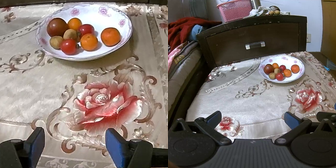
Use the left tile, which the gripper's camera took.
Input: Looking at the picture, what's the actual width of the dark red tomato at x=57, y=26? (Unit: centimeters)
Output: 3.9cm
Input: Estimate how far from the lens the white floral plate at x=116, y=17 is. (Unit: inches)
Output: 14.7in
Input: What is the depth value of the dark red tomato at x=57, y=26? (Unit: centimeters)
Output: 34.6cm
